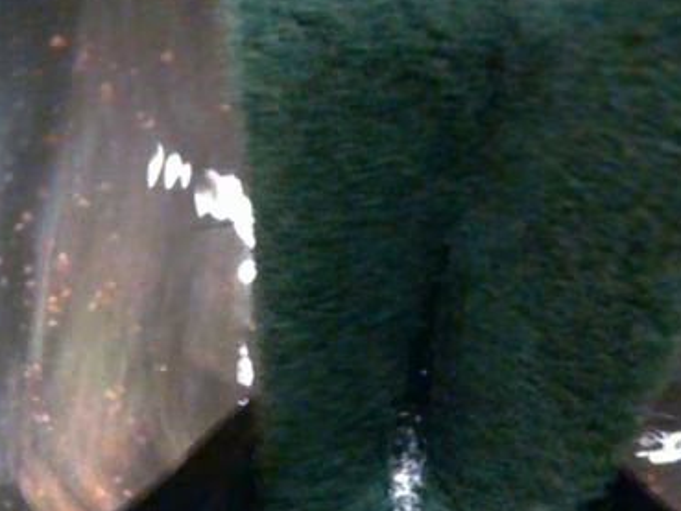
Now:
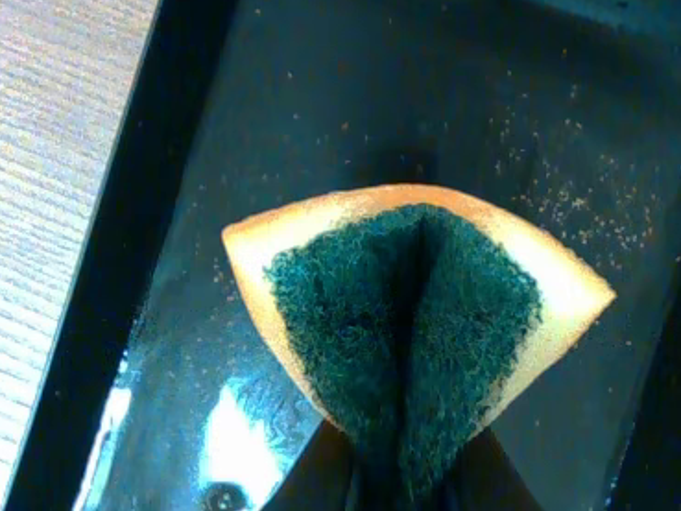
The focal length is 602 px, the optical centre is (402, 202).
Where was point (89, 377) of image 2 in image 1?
out of view
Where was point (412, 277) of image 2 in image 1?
moved
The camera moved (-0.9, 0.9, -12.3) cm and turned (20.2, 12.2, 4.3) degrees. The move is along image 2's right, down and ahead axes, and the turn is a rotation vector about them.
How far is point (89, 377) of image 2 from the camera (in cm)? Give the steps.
In image 1: out of view, so can't triangulate
Depth: about 18.2 cm
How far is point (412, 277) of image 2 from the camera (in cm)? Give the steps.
In image 1: it moved, so can't triangulate
Depth: about 7.7 cm
